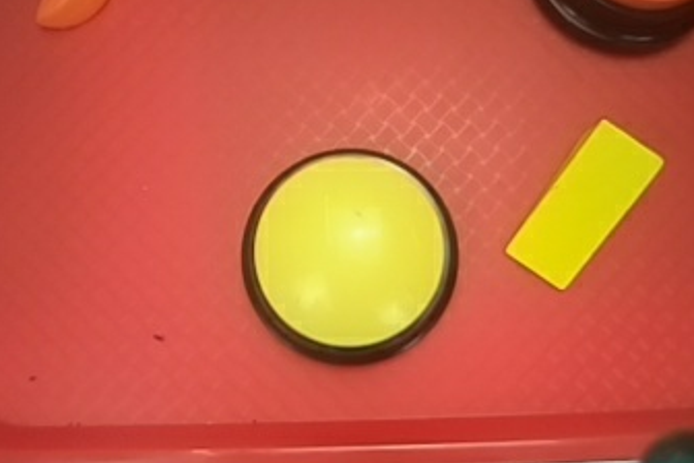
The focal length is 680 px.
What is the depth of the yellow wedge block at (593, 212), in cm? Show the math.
Real size ≈ 3.5 cm
Endpoints: (554, 183), (615, 228)
Size in pixels = √((615 - 554)² + (228 - 183)²) = 76 px
Distance = focal length · real size / size in pixels = 680 · 3.5 / 76 = 31.3 cm
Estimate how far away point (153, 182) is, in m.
0.32
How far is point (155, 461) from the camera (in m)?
0.29
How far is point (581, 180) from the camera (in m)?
0.31
